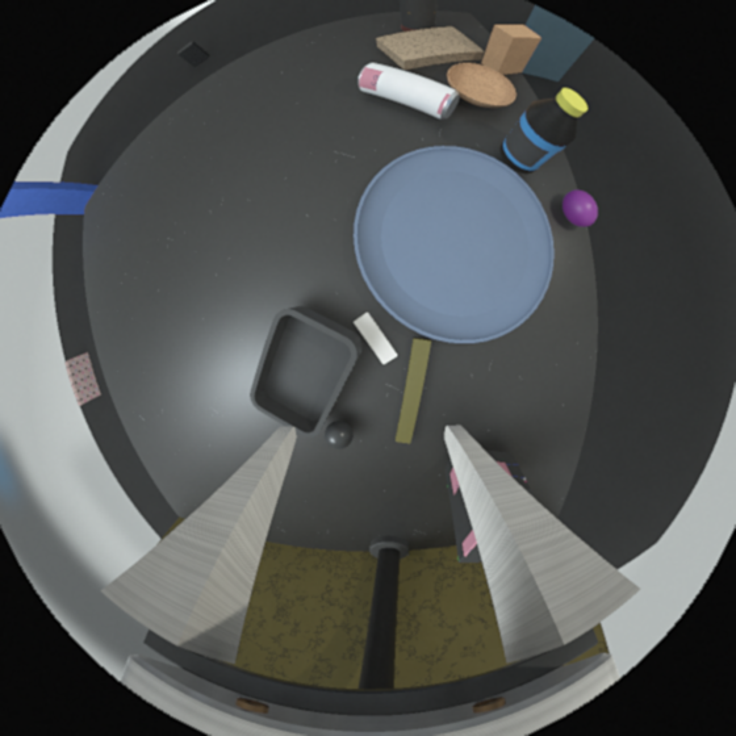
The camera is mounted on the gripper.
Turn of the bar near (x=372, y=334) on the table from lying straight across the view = 55 degrees
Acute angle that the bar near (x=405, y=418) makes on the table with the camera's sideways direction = 84 degrees
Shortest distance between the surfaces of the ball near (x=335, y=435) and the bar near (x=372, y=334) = 0.10 meters
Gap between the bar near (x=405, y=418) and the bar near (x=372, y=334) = 0.02 meters
